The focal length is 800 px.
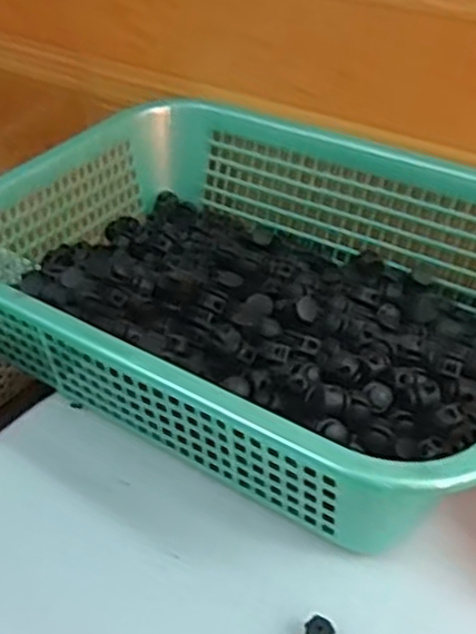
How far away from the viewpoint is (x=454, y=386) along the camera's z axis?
465mm

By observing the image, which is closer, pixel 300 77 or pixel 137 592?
pixel 137 592

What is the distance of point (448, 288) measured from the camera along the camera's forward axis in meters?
0.607

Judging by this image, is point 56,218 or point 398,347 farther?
point 56,218

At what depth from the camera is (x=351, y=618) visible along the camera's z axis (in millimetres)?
417

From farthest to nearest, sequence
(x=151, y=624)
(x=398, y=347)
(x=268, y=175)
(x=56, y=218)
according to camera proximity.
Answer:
(x=268, y=175) → (x=56, y=218) → (x=398, y=347) → (x=151, y=624)

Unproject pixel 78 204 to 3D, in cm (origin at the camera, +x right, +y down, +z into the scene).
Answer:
(-12.8, -8.9, 63.8)

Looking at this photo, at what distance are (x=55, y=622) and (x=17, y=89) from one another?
3.279 feet

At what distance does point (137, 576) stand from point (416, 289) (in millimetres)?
291

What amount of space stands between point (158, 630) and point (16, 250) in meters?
0.312

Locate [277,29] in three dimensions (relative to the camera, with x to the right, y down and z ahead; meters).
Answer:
(0.026, -0.217, 0.655)

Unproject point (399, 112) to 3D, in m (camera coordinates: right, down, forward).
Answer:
(0.111, -0.142, 0.617)

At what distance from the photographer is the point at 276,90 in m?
0.679

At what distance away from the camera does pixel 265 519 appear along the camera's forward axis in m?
0.469

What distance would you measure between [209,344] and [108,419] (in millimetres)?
92

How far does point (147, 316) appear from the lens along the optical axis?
1.692 ft

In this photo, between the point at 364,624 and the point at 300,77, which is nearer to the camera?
the point at 364,624

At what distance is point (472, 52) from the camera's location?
0.565 metres

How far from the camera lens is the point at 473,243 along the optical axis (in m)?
0.607

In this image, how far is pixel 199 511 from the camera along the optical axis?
47.3cm

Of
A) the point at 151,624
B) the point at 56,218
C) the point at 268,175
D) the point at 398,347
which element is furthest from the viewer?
the point at 268,175

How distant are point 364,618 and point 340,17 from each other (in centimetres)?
41.4

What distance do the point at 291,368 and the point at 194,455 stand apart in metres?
0.084
